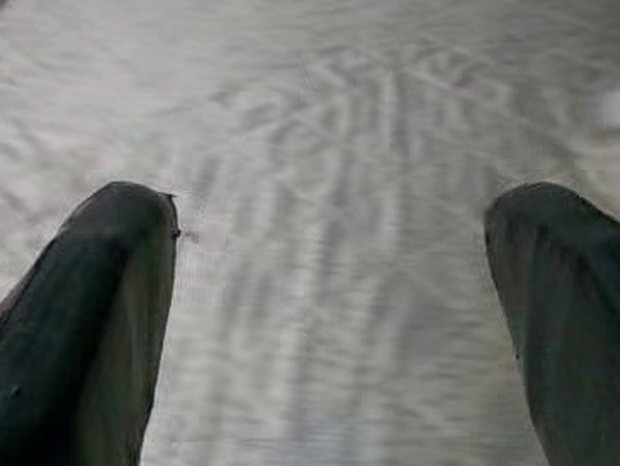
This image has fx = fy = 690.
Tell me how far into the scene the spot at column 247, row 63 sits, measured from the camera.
95.6 centimeters
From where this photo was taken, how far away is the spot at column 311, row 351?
58.4 centimeters
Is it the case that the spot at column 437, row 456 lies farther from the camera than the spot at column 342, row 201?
nope
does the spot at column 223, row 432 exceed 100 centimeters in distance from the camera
nope
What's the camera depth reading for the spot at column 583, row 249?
7.9 centimeters
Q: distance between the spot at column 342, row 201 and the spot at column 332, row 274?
10.6 centimeters
